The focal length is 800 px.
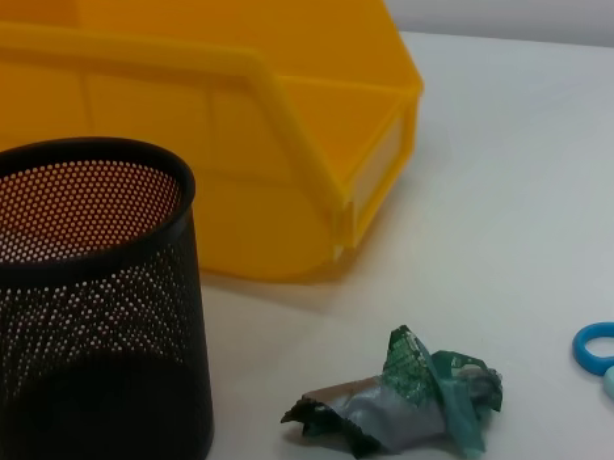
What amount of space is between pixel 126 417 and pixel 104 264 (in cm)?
5.8

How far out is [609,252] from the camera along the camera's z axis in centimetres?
40.4

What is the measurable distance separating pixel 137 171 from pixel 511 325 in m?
0.178

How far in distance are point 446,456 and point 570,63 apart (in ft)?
1.407

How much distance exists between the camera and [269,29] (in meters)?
0.439

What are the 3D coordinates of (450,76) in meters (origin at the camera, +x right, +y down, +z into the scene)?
(0.109, -0.117, 0.616)

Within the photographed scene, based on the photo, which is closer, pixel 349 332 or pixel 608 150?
pixel 349 332

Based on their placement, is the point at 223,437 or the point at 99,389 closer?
the point at 99,389

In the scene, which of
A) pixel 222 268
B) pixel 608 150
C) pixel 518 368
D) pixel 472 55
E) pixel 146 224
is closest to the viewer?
pixel 146 224

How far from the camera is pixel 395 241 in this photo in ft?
1.361

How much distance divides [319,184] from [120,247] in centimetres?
12.8

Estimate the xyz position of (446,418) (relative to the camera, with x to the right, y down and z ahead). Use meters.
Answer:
(0.049, 0.067, 0.287)

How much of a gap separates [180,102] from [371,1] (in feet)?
0.448

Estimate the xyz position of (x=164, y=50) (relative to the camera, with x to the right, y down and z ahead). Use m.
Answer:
(-0.057, -0.072, 0.318)

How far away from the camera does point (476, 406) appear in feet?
0.971

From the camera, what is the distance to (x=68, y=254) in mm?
291

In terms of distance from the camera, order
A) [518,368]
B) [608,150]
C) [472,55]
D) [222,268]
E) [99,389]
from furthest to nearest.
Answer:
[472,55]
[608,150]
[222,268]
[518,368]
[99,389]

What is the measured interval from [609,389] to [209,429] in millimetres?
154

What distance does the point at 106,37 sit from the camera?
32.8 centimetres

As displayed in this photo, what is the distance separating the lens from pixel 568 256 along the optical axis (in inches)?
15.79

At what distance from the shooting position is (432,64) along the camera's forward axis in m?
0.637

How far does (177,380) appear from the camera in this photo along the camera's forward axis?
257mm

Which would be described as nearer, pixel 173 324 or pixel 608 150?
pixel 173 324
